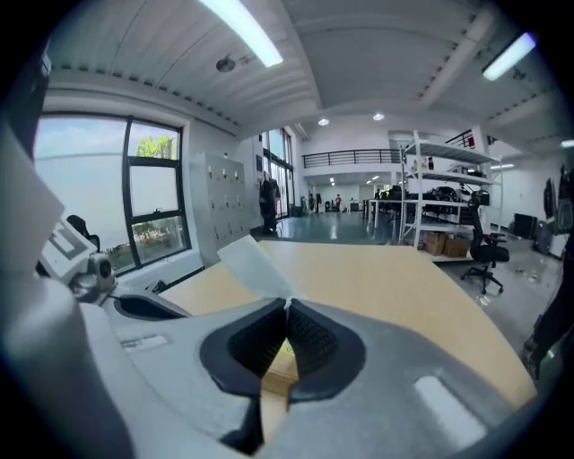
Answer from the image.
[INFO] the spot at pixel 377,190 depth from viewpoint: 4048 mm
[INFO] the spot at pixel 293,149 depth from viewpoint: 4381 mm
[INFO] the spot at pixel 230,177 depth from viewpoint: 2021 mm
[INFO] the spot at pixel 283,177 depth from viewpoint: 4493 mm
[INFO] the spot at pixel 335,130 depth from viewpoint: 3832 mm
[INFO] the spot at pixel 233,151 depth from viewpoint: 2549 mm
